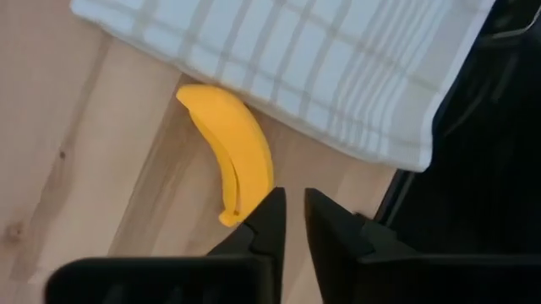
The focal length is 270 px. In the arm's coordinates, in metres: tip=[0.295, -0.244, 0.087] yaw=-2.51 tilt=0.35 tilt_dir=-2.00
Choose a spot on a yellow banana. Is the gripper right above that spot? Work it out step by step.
Yellow banana: at (234, 152)
Where the gripper would land: (257, 167)
Gap right in the image ≈ -0.014 m
Gap up in the image ≈ 0.010 m
Image right, in the arm's axes = (cos(yaw), sin(yaw)) = (cos(-2.51), sin(-2.51)) = (-0.807, -0.590)
Image up, in the arm's axes = (-sin(yaw), cos(yaw)) = (0.590, -0.807)
Move = gap right × image right + gap up × image up = -0.014 × (-0.807, -0.590) + 0.010 × (0.590, -0.807) = (0.017, 0.000) m
New position = tip + move = (0.295, -0.244) + (0.017, 0.000) = (0.312, -0.244) m
Length of the move = √(0.017² + 0.000²) = 0.017 m
Lined up (within 0.02 m)? 0.017 < 0.02, so yes
